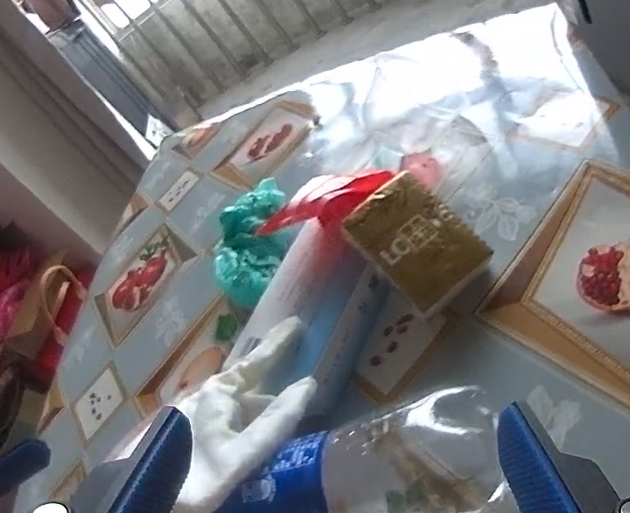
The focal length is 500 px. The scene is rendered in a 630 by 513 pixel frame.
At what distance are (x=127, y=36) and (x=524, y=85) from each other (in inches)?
92.24

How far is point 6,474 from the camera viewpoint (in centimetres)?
20.2

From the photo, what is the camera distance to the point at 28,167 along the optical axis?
114.0 cm

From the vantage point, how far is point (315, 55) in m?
1.982

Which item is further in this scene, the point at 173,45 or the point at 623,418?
the point at 173,45

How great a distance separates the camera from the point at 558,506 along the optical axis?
0.077 m

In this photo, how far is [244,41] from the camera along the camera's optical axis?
2.218 meters

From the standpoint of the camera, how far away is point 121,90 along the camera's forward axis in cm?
160.9

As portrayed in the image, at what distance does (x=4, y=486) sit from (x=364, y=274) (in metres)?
0.240

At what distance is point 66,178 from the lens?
124.9 centimetres

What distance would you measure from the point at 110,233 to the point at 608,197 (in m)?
1.303

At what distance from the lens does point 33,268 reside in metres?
1.200

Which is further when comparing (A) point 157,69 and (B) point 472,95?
(A) point 157,69

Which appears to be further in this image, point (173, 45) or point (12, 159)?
point (173, 45)

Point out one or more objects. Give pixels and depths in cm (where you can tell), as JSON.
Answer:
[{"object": "white glove", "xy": [242, 412]}, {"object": "bottle", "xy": [356, 502], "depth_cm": 18.0}]

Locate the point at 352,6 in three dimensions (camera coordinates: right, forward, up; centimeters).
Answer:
(15.7, 207.4, 115.9)

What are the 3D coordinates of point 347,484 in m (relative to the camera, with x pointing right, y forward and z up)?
(0.012, 0.181, -0.090)

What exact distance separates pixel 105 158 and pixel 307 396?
52.60 inches
